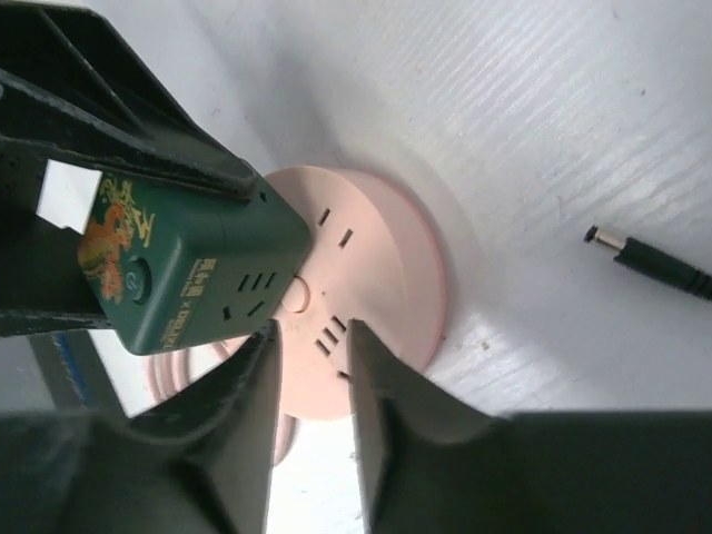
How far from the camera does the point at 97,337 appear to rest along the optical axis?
36.0cm

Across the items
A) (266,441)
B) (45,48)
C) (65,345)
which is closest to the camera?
(266,441)

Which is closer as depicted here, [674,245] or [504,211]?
[674,245]

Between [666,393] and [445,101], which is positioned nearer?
[666,393]

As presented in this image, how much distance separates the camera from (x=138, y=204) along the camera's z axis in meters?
0.144

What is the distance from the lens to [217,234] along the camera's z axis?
14.5 cm

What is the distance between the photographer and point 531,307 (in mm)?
166

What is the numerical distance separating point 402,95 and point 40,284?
15.0 centimetres

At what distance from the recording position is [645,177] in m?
0.142

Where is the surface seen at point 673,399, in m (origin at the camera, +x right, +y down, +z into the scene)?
(0.092, 0.039, 0.146)

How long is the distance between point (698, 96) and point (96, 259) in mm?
188

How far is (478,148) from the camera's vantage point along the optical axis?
16.9cm

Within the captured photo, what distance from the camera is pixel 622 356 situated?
0.152 metres

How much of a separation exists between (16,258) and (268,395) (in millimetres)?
122

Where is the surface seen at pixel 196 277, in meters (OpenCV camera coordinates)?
(-0.050, 0.003, 0.146)

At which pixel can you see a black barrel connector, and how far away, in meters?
(654, 267), 0.136 meters

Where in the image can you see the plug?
(193,267)

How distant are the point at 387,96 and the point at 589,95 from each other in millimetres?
71

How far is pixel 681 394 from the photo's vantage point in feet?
0.474
